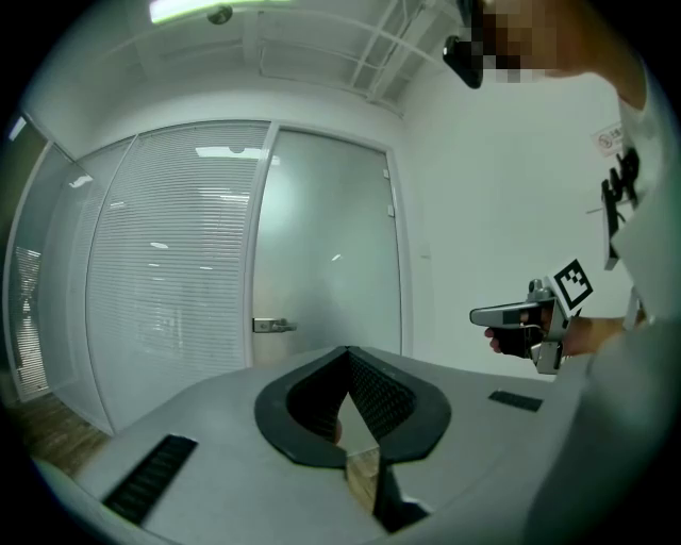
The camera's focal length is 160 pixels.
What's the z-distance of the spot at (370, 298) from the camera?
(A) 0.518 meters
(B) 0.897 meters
B
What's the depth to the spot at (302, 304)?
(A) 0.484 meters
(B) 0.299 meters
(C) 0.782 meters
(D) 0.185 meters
C
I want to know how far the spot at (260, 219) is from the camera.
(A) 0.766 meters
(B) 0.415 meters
A
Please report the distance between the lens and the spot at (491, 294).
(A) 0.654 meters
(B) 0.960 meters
A
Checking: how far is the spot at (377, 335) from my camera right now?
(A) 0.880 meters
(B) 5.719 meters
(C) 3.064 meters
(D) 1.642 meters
A
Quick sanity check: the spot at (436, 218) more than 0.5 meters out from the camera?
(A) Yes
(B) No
A
